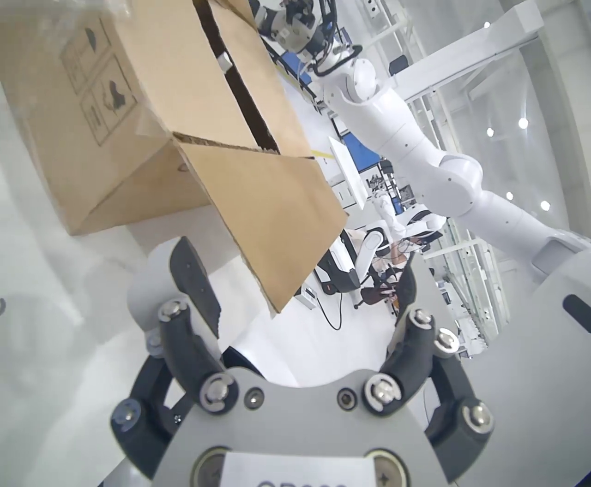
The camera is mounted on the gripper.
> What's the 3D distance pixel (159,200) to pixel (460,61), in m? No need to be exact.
5.58 m
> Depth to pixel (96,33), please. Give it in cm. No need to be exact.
11 cm
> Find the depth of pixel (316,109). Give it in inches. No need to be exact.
190 in
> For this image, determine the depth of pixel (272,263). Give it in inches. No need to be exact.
6 in
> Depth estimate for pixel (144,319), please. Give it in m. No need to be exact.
0.08 m
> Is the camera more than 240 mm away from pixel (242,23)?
Yes
